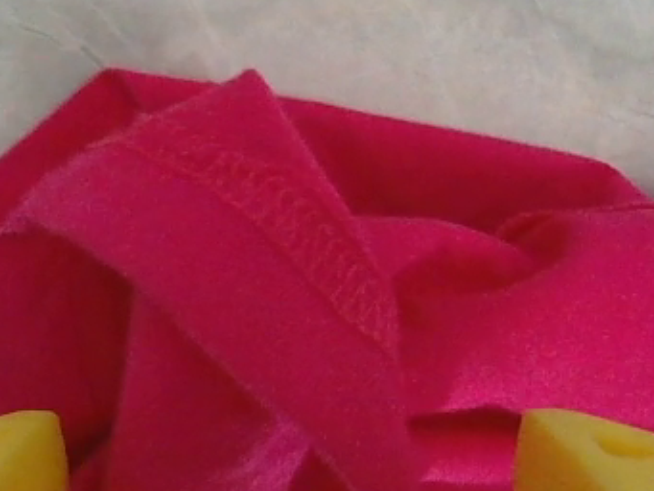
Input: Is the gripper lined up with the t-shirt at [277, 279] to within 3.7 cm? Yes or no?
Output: Yes.
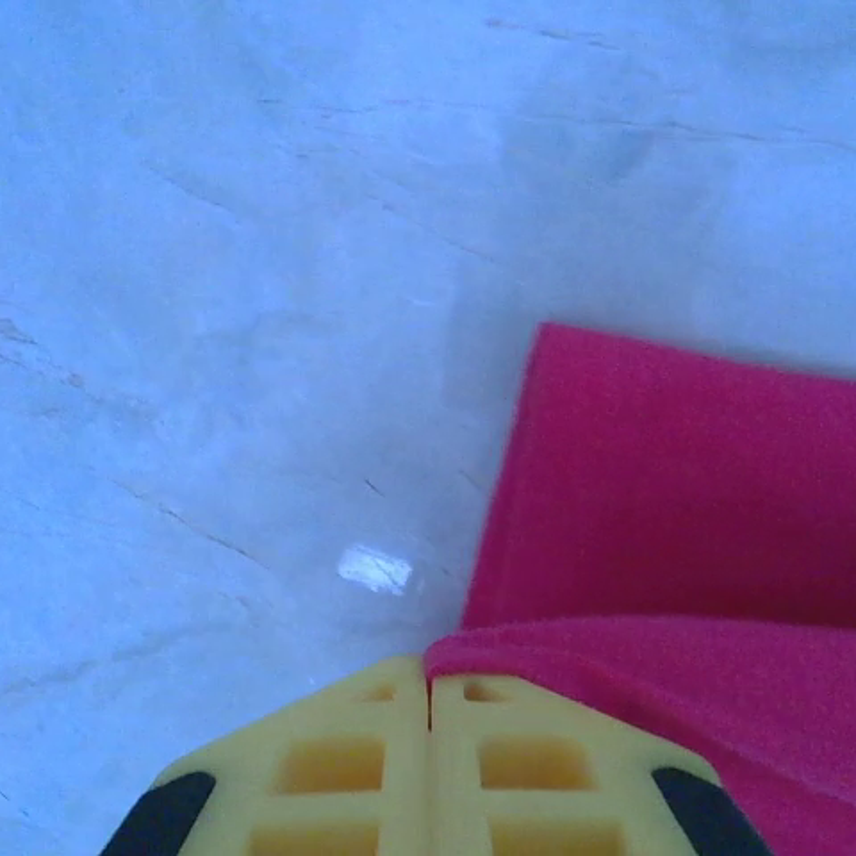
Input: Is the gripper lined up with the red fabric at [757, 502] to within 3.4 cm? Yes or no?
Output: No.
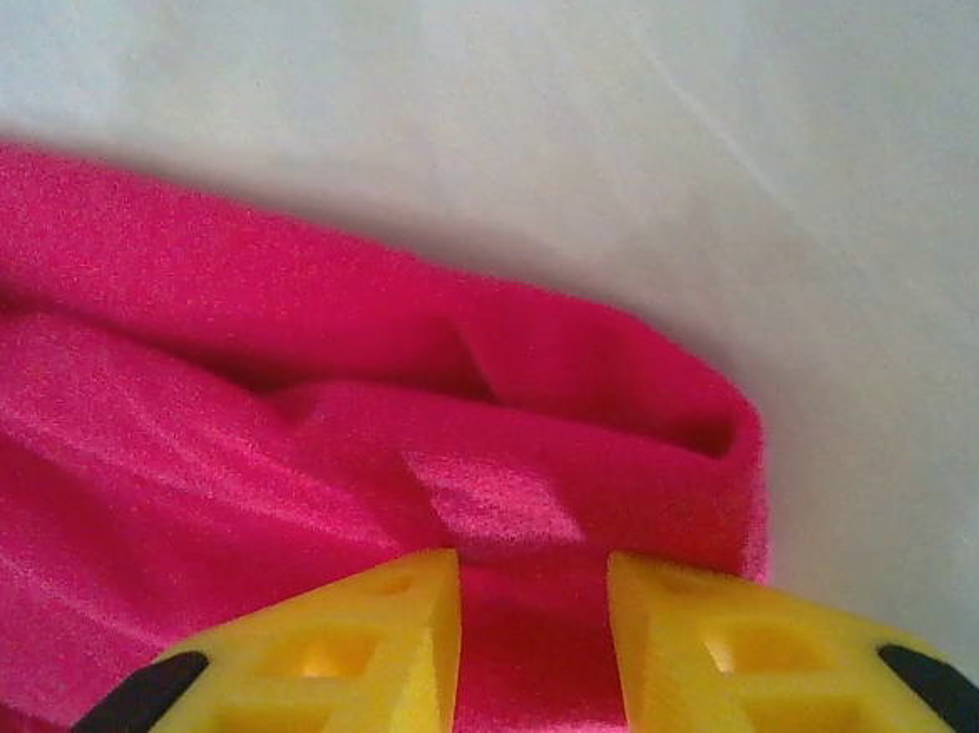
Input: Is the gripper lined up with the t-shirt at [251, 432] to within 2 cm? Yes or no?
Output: No.
